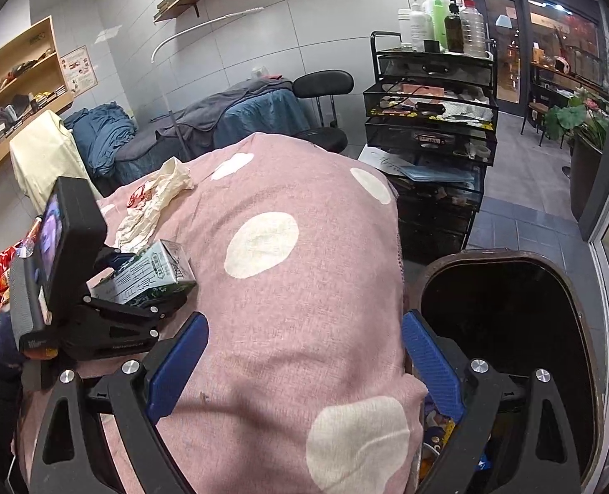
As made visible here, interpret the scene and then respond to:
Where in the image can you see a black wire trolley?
[429,113]

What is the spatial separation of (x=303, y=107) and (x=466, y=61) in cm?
92.8

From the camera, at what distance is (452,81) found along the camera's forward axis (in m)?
0.48

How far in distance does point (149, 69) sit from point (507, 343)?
279.5 centimetres

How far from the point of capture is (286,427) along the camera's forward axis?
10.3 centimetres

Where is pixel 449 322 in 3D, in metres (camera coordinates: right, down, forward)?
(0.194, 0.101, 0.294)

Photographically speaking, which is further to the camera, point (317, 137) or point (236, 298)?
point (317, 137)

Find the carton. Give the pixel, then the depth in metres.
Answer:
(149, 275), 0.200 metres

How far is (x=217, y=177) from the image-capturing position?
0.32 m

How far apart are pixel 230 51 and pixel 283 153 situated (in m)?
1.46

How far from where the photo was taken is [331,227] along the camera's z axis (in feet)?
0.72

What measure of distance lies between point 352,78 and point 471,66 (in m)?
0.65

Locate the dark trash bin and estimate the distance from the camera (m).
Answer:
(504,255), 0.222 m

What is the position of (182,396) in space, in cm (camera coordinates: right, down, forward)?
(-7.0, 8.7, 11.8)

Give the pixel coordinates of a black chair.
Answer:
(324, 87)

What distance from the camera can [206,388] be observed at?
0.385 feet

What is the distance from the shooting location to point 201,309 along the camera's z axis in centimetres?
20.9

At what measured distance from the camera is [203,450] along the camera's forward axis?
3.87 inches

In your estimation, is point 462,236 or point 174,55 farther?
point 174,55

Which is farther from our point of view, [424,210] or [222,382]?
[424,210]

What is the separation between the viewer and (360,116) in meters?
1.16
